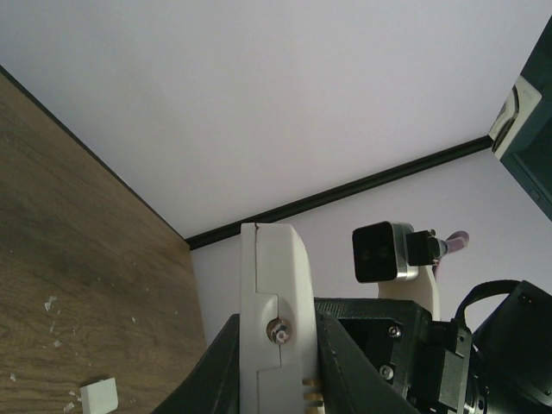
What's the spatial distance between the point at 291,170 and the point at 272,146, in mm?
It's about 117 mm.

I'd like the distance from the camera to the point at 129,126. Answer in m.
About 0.61 m from the camera.

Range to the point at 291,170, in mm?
The camera is 866 mm from the point at 291,170.

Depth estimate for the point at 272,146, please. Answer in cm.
Roughly 77 cm from the viewpoint.

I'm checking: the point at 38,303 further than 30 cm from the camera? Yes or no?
Yes.

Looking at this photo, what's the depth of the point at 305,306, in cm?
7 cm or so.

